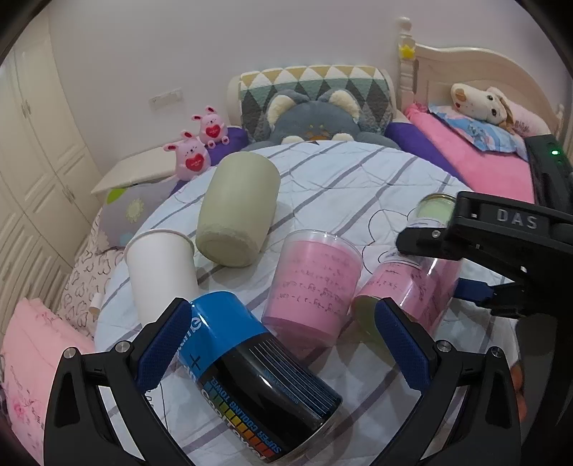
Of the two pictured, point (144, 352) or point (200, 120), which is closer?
point (144, 352)

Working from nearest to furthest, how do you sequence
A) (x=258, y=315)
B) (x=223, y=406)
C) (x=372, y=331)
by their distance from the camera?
(x=223, y=406)
(x=372, y=331)
(x=258, y=315)

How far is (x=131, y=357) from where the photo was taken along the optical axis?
5.7 centimetres

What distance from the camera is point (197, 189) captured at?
0.323 metres

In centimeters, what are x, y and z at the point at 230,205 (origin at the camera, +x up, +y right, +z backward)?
(2.6, -4.5, -18.9)

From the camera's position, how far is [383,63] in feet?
2.443

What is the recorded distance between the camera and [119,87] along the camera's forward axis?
2.807 feet

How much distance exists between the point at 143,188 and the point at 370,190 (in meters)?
1.025

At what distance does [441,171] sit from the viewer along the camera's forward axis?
11.01 inches

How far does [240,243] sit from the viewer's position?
7.25 inches

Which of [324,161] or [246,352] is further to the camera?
[324,161]

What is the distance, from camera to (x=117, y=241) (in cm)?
86.8

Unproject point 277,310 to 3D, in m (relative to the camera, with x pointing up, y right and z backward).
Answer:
(-0.047, -0.003, -0.135)

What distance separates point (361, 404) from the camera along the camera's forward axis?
0.117 metres

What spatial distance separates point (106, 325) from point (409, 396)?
30.6 centimetres

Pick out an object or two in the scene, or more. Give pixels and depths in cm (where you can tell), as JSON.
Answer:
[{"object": "grey plush cushion", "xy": [315, 121], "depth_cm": 72.5}, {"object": "white paper cup", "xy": [161, 269], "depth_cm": 15.3}, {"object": "sage green cup", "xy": [238, 207], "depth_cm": 19.0}, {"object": "pink bed", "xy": [476, 168]}, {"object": "round table", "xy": [358, 186], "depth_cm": 27.4}, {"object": "pink cup", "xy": [315, 283], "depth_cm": 13.4}]

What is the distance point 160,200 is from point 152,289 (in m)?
0.834

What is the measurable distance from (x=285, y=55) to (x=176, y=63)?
1.904 feet
